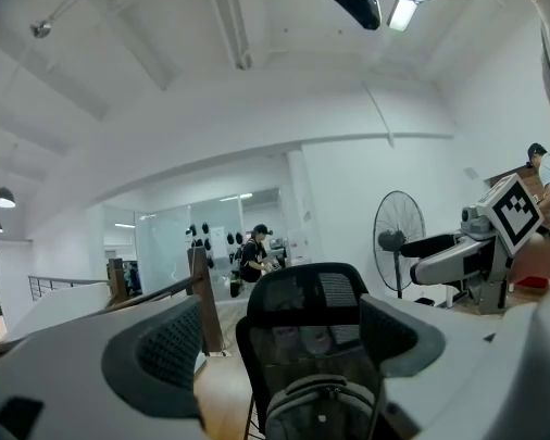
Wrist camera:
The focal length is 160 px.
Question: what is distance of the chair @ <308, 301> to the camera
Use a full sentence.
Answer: The image puts the chair @ <308, 301> at a depth of 0.43 m.

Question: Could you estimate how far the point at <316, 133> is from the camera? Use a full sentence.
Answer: The z-distance from the camera to the point at <316, 133> is 1.54 m.

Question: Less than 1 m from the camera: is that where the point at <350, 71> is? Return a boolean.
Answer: false

